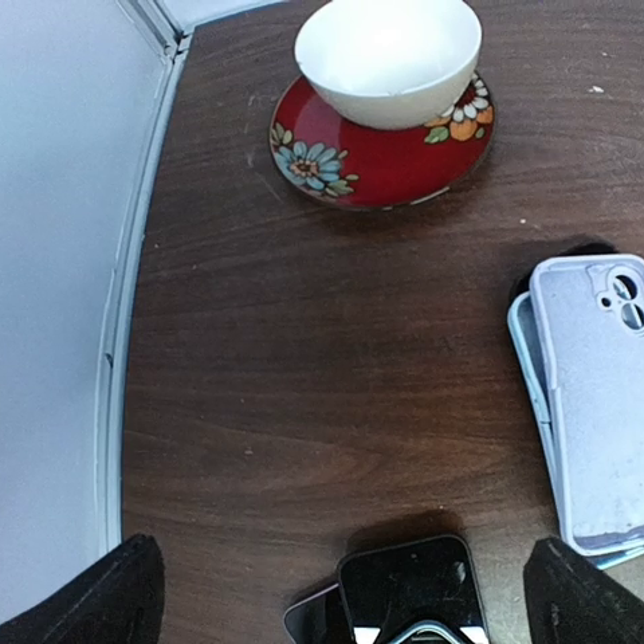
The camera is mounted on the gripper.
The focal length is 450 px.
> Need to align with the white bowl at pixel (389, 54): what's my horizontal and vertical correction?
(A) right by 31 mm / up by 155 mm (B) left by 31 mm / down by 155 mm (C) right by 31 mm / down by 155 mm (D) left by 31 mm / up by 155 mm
(A)
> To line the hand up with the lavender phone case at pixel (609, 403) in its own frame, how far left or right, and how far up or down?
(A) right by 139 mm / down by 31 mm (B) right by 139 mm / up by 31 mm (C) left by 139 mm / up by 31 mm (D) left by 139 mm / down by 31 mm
(A)
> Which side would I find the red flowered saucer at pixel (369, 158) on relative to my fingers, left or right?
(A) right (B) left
(A)
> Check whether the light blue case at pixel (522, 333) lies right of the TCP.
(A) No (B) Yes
(B)
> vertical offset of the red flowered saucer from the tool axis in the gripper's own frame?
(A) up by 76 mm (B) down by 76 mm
(A)
